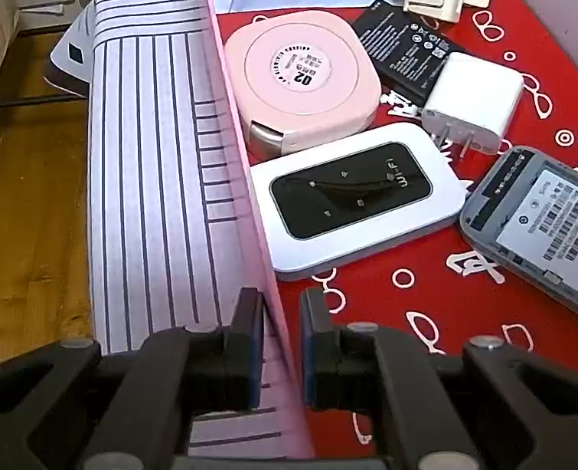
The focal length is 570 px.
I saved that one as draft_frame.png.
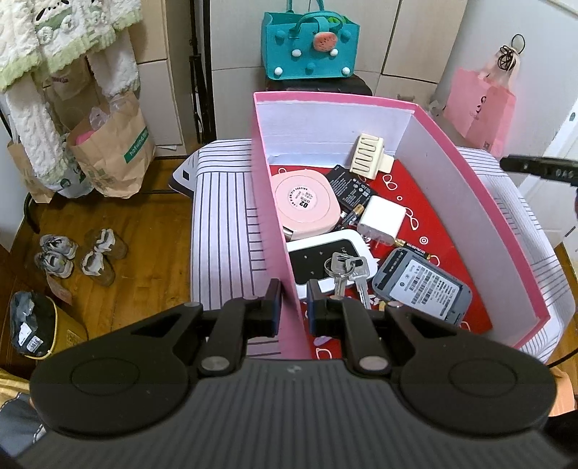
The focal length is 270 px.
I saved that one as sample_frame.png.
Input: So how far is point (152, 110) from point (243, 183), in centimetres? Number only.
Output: 101.3
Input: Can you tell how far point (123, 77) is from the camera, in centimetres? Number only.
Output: 77.2
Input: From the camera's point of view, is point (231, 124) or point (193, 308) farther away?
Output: point (231, 124)
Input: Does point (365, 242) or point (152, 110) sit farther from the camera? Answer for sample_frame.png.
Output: point (152, 110)
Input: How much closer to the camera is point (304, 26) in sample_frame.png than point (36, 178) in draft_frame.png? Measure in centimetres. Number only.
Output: 44.0
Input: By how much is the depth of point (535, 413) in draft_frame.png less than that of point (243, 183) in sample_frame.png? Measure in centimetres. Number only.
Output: 24.9
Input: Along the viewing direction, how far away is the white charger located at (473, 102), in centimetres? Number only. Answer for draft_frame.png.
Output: 26.8
